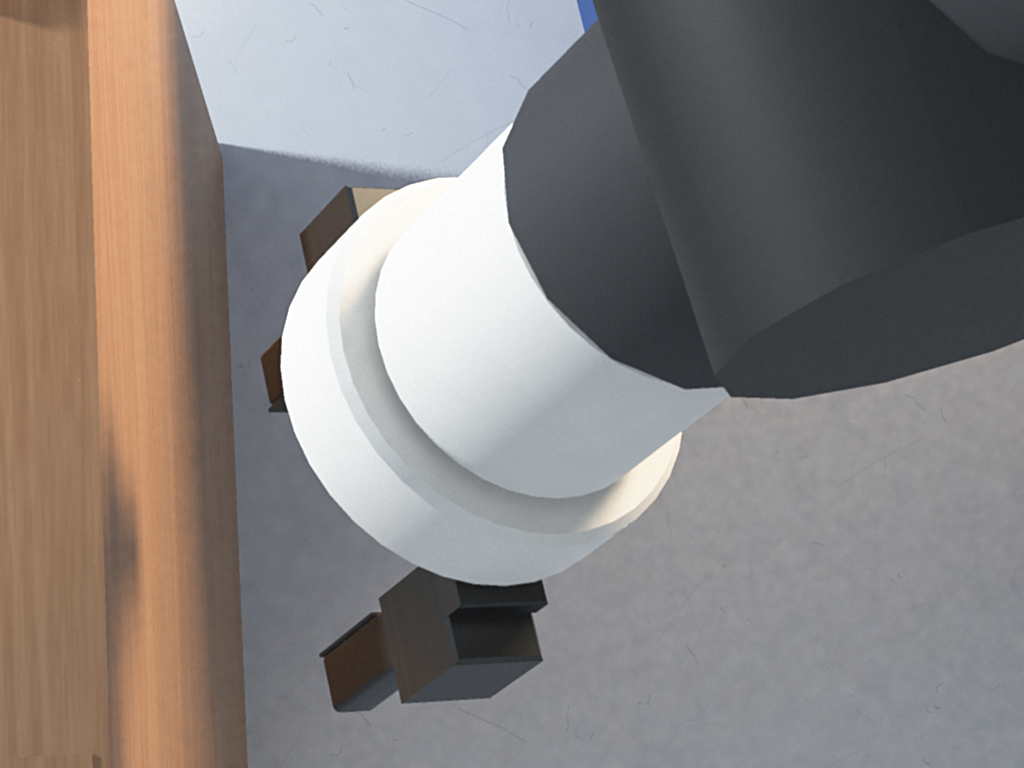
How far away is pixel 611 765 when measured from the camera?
3.037 ft

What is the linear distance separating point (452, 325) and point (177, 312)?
0.867 ft

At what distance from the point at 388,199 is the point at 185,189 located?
264 mm

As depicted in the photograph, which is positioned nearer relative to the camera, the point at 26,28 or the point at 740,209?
the point at 740,209

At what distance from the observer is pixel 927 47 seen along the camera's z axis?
1.417ft

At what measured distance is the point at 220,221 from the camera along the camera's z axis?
3.121 feet

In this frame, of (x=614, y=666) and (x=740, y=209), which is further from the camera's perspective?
(x=614, y=666)

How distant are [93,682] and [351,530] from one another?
0.352m

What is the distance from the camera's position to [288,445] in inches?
37.46

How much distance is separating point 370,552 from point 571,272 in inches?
17.65

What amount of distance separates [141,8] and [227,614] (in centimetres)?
22.1

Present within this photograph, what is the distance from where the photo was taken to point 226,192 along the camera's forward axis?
97.3 centimetres

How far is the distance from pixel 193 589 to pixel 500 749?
6.92 inches

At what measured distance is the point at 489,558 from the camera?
22.31 inches

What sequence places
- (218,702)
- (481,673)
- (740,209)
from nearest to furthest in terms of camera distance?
(740,209) < (481,673) < (218,702)

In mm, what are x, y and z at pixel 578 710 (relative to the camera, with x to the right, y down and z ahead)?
(22, 106, 930)

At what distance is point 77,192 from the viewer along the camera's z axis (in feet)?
2.035

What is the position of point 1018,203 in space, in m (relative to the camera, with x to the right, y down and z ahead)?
(0.075, -0.027, 0.426)

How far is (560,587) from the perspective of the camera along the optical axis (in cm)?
94.0

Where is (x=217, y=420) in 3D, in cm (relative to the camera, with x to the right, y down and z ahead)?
(-9.2, 1.1, 89.3)

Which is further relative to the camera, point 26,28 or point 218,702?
point 218,702

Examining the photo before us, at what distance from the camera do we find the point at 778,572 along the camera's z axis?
941mm

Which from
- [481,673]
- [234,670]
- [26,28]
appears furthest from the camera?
[234,670]
